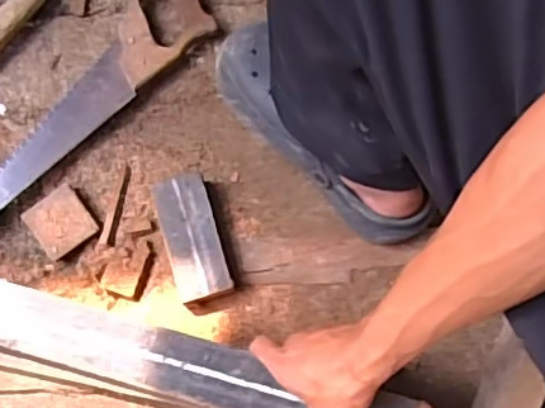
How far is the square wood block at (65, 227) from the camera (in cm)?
75.4
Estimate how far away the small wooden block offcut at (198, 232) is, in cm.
73.7
